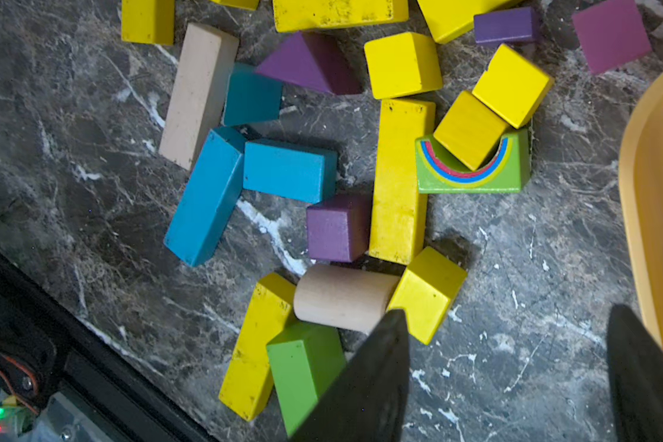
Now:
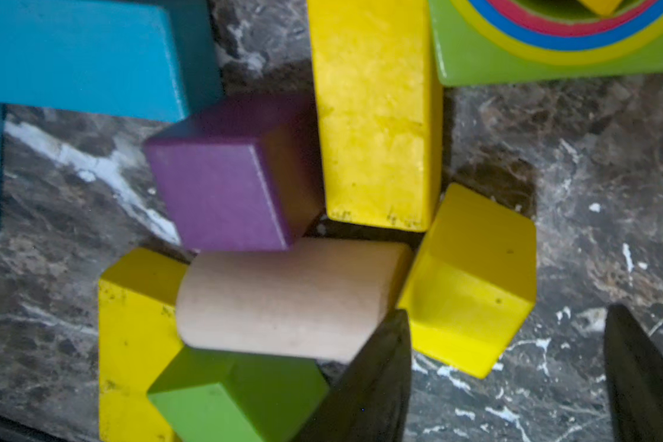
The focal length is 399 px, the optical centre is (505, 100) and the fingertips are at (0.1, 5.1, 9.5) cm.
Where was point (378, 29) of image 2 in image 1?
[400, 170]
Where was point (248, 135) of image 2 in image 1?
[345, 208]
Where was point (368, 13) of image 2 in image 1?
[398, 164]
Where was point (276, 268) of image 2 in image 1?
[342, 276]
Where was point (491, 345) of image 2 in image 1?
[430, 322]
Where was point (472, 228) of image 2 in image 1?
[431, 265]
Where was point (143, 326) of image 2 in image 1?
[267, 313]
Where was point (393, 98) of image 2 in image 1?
[403, 198]
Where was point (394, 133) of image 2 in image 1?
[402, 214]
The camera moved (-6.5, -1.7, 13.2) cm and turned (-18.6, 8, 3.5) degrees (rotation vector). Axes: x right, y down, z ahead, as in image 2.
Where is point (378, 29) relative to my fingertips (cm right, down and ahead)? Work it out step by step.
In image 1: (400, 170)
Lens distortion: small, but non-square pixels can throw off triangulation
Depth ≈ 9.1 cm
Right of the camera = (x - centre x) · depth / focal length = (378 - 505) · 9.1 / 399 = -2.9 cm
Down from the camera = (y - centre y) · depth / focal length = (29 - 100) · 9.1 / 399 = -1.6 cm
From the fingertips = (right, down, depth) - fingertips = (-2.9, -1.6, 9.1) - (0.1, 5.1, 9.5) = (-3.0, -6.7, -0.4) cm
Between the fingers? no
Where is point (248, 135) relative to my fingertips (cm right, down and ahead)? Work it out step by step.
In image 1: (345, 208)
Lens distortion: small, but non-square pixels can throw off triangulation
Depth ≈ 8.9 cm
Right of the camera = (x - centre x) · depth / focal length = (248 - 505) · 8.9 / 399 = -5.7 cm
Down from the camera = (y - centre y) · depth / focal length = (135 - 100) · 8.9 / 399 = 0.8 cm
From the fingertips = (right, down, depth) - fingertips = (-5.7, 0.8, 8.9) - (0.1, 5.1, 9.5) = (-5.8, -4.3, -0.6) cm
Between the fingers? no
